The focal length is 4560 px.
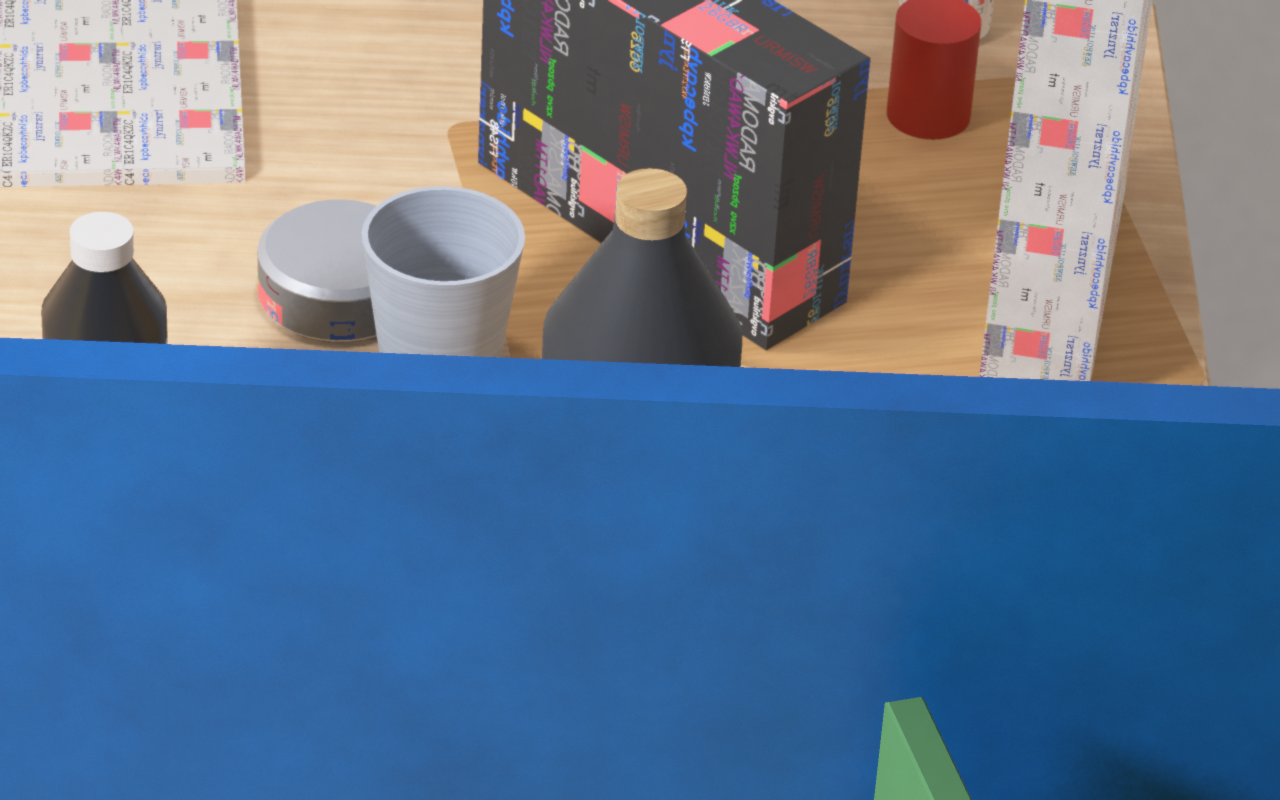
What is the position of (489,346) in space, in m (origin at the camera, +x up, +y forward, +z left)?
(0.027, 2.296, 0.076)

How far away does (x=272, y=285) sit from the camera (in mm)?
2351

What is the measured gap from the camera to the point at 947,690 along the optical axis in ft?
5.334

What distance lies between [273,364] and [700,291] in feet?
1.491

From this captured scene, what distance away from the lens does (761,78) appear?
228.5cm

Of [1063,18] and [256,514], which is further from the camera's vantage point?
[1063,18]

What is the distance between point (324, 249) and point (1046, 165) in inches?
15.05

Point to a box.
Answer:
(696, 119)

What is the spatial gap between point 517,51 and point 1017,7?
356 millimetres

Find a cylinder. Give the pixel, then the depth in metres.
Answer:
[933, 68], 2.492 metres

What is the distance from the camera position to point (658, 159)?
236.5cm

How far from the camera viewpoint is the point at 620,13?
2.335 meters

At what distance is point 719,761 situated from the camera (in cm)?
164.8

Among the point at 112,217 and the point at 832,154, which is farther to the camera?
the point at 832,154

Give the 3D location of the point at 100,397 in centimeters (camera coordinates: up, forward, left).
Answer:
(0.1, 154.2, 18.2)

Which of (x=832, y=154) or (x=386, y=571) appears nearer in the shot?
(x=386, y=571)

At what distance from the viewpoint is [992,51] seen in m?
2.592

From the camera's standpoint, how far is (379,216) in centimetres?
229.5

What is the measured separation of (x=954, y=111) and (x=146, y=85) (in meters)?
0.445
